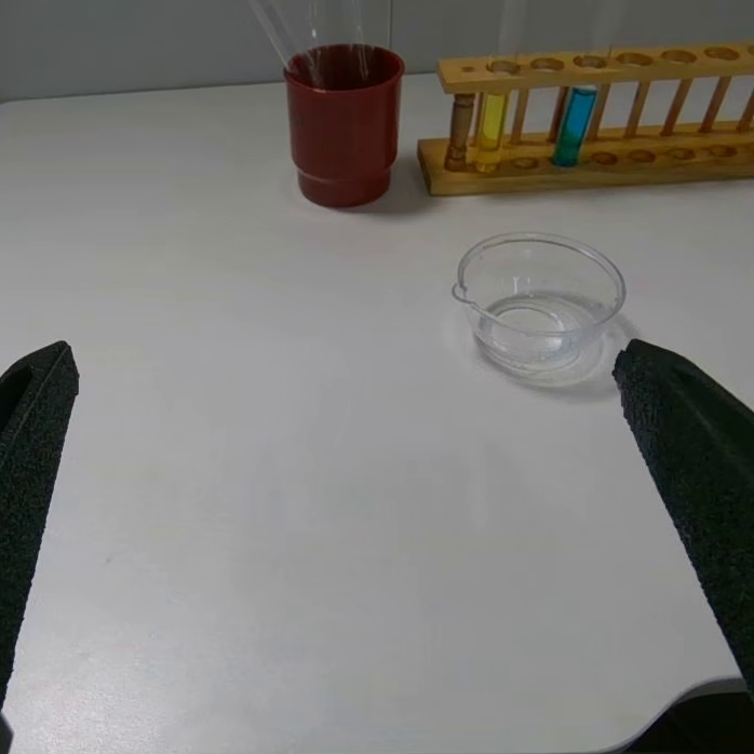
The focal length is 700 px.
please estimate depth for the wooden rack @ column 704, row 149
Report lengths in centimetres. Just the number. 50.8
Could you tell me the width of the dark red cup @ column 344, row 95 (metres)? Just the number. 0.073
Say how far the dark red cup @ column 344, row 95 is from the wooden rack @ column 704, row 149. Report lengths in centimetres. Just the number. 27.7
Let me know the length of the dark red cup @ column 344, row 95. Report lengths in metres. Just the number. 0.114
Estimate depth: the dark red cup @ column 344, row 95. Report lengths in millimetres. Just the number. 446
